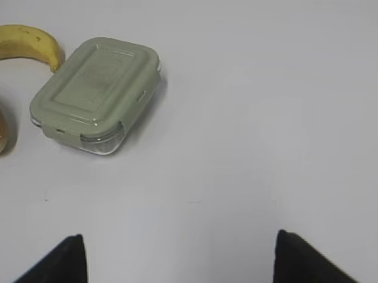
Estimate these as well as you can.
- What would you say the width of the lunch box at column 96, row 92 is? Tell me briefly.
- 4.0 inches or so.
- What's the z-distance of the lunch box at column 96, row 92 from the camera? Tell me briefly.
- About 15.9 inches from the camera.
